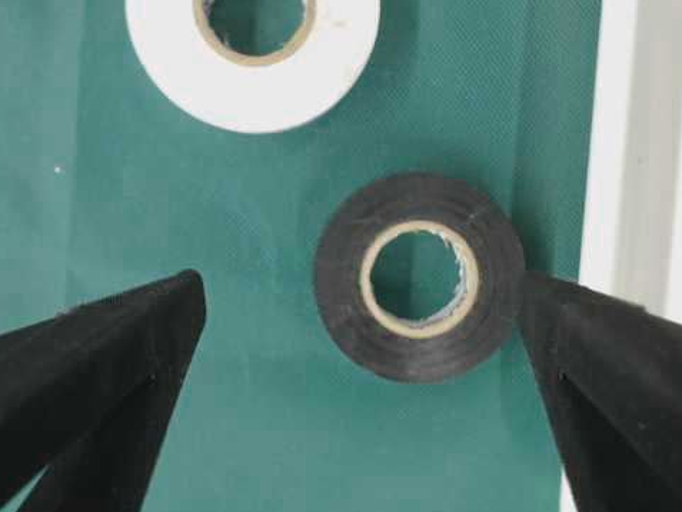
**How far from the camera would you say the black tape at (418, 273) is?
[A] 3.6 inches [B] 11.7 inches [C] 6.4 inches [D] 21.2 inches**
[B] 11.7 inches

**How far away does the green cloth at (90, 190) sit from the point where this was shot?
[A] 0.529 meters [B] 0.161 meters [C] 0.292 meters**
[C] 0.292 meters

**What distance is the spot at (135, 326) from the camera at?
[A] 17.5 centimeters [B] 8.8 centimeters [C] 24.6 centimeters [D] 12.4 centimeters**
[D] 12.4 centimeters

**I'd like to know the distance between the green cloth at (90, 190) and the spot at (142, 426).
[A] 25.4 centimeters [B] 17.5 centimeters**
[B] 17.5 centimeters

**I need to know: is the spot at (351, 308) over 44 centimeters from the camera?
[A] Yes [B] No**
[B] No

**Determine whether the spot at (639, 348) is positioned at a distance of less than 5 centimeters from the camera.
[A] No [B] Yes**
[A] No

